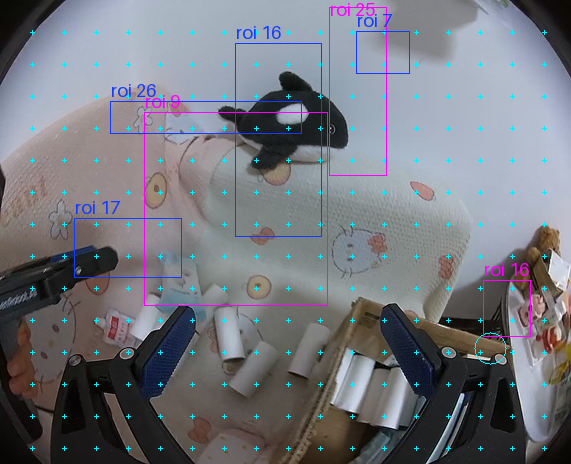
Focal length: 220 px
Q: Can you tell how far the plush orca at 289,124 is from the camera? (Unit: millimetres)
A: 258 millimeters.
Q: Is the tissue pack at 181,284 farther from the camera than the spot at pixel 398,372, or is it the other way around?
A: The tissue pack at 181,284.
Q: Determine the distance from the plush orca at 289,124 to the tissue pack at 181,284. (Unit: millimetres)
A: 300 millimeters.
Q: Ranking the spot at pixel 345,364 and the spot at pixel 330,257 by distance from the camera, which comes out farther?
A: The spot at pixel 330,257.
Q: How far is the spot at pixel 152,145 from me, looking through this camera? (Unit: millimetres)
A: 294 millimeters.
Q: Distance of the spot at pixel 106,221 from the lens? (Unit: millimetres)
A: 296 millimeters.
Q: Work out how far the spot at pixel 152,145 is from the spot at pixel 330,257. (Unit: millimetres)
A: 384 millimeters.
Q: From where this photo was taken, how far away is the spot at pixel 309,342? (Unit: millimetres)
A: 319 millimeters.
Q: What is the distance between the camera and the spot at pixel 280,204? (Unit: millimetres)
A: 334 millimeters.
